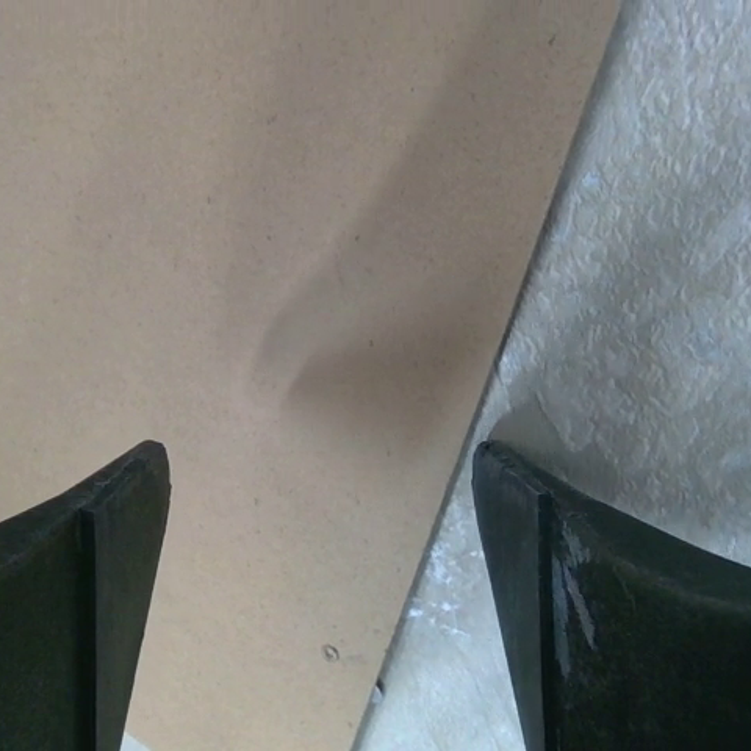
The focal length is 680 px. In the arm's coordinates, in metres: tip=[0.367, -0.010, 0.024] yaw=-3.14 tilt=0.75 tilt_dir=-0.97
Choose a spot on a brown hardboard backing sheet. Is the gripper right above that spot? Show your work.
Brown hardboard backing sheet: at (108, 226)
Where the gripper would land: (358, 430)
Error right in the picture ~ -0.073 m
Error up in the picture ~ 0.046 m
Picture right, in the arm's axes = (cos(yaw), sin(yaw)) = (cos(-3.14), sin(-3.14)) = (-1.000, -0.002)
Picture up, in the arm's axes = (-sin(yaw), cos(yaw)) = (0.002, -1.000)
Move = error right * picture right + error up * picture up = -0.073 * (-1.000, -0.002) + 0.046 * (0.002, -1.000) = (0.073, -0.046) m
New position = tip + move = (0.367, -0.010) + (0.073, -0.046) = (0.440, -0.056) m
Length of the move = sqrt(0.073**2 + (-0.046)**2) = 0.086 m
Lined up (within 0.02 m)? 0.086 >= 0.02, so no
